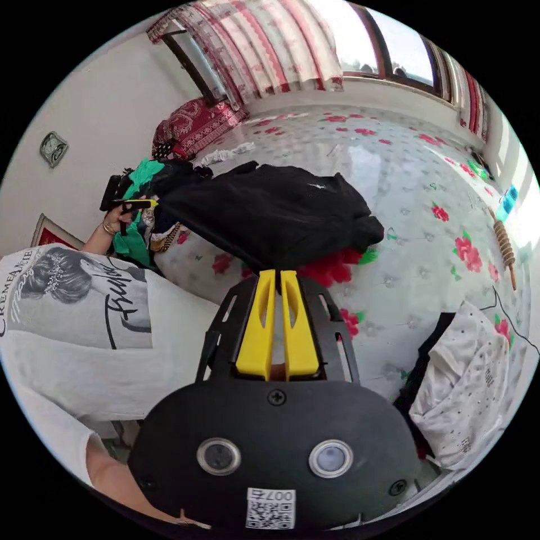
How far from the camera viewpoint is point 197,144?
1.385 meters

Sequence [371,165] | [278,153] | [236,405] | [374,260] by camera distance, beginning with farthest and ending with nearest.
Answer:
[278,153] > [371,165] > [374,260] > [236,405]

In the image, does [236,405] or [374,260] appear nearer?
[236,405]

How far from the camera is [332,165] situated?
62.6 centimetres

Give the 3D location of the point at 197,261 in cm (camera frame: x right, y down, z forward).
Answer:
(-31.1, -6.6, 62.6)

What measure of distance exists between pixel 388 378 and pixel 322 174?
807 mm

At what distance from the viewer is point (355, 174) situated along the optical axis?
0.564 meters

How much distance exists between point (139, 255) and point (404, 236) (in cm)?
143.1

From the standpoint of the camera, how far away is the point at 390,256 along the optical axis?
39.1cm

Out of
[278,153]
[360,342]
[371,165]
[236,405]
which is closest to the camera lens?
[236,405]

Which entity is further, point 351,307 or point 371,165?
point 371,165

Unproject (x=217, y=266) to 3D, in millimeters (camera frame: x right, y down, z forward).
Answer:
(-197, -38, 574)

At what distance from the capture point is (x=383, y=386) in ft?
0.892

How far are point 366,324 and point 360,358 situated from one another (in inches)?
3.41

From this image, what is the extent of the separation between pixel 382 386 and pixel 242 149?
152.3 centimetres

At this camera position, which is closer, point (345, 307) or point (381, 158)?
point (345, 307)

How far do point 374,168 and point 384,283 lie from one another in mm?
587

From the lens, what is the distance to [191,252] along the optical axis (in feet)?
2.179

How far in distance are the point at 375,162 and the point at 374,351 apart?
32.91 inches

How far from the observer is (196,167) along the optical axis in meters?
1.003

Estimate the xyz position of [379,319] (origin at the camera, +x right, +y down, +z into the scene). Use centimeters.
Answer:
(28.4, 10.9, 34.2)

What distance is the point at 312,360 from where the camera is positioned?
6.0 cm

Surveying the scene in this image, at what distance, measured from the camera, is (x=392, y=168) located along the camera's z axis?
516 millimetres
